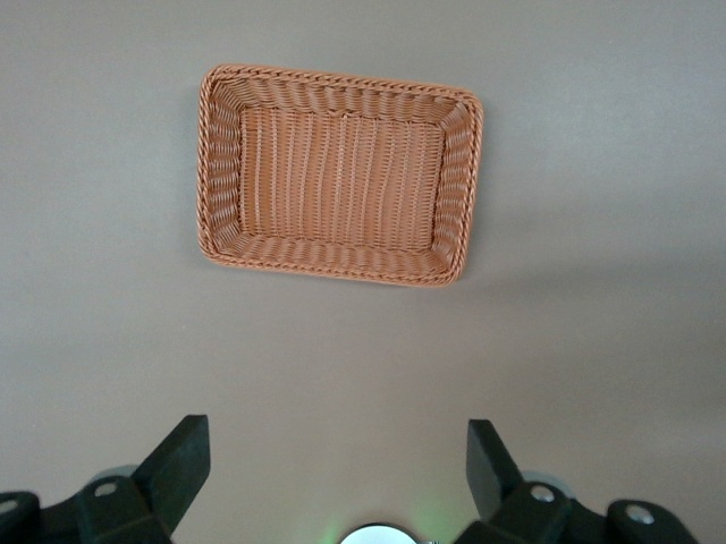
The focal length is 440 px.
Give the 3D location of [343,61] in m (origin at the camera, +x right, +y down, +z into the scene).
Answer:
(-0.031, -0.283, 0.575)

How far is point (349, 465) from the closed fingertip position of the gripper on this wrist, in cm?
58.2

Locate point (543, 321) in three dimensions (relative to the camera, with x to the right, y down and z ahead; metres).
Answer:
(0.260, 0.065, 0.644)

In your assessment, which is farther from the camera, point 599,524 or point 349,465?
point 349,465

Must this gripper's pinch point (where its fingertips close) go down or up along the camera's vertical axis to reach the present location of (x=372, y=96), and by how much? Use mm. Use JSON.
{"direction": "up", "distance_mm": 285}

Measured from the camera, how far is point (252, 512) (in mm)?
715

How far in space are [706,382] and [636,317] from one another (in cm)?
15.5

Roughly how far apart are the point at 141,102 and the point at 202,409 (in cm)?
45.4

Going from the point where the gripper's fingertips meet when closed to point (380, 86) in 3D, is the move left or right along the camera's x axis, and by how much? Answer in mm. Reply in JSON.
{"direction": "right", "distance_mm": 27}

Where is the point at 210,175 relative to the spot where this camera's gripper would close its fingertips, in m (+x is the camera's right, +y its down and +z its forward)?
(-0.188, -0.192, 0.393)

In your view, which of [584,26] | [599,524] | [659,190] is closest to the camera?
[599,524]

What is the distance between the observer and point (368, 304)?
2.105 ft

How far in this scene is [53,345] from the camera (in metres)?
0.660

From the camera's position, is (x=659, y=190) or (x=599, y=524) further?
(x=659, y=190)

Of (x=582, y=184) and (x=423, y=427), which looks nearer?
(x=582, y=184)

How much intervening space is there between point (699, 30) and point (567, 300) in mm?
385

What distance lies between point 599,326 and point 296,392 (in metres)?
0.463

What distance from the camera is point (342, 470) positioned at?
69.7 centimetres

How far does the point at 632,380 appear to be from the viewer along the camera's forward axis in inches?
26.02

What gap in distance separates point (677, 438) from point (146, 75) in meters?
0.941

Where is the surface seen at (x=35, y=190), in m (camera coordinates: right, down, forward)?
(-0.466, -0.121, 0.613)

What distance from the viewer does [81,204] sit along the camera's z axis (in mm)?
617

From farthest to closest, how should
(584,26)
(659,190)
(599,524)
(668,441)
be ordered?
(668,441), (659,190), (584,26), (599,524)

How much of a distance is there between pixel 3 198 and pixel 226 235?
1.078 feet

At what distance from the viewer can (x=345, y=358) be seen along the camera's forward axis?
25.96 inches

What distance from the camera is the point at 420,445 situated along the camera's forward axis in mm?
687

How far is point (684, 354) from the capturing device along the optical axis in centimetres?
65.2
